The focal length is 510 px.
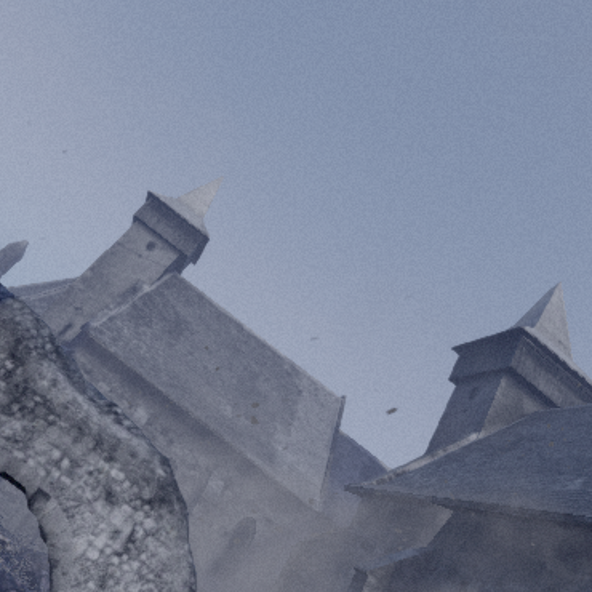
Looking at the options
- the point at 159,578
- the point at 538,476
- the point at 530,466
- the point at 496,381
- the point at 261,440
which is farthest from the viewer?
the point at 261,440

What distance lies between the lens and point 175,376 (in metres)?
24.9

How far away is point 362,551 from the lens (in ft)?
51.1

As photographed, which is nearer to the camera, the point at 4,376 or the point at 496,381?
the point at 4,376

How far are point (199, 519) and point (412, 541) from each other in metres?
11.3

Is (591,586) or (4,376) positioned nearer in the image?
(4,376)

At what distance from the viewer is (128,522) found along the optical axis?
18.8ft

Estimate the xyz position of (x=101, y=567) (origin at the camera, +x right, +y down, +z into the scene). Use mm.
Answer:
(-1916, 2590, 5549)

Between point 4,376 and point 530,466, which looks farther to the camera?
point 530,466

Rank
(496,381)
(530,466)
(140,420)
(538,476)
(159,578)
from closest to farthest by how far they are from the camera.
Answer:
(159,578)
(538,476)
(530,466)
(496,381)
(140,420)

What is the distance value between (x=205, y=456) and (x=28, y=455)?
19.2m

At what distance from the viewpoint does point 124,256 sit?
27651 mm

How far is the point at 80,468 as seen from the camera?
5763 mm

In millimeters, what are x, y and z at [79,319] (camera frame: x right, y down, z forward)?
(-10822, 917, 26059)

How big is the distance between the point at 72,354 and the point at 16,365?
1863 cm

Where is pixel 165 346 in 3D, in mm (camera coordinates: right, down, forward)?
(-6387, 2212, 25786)

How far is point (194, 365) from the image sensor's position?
26120mm

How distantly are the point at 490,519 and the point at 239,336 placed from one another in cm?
1949

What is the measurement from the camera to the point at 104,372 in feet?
77.3

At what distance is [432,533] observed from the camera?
13237 millimetres

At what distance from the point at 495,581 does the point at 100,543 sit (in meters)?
8.14

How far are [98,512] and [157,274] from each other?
2327 centimetres

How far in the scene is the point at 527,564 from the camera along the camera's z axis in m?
10.2
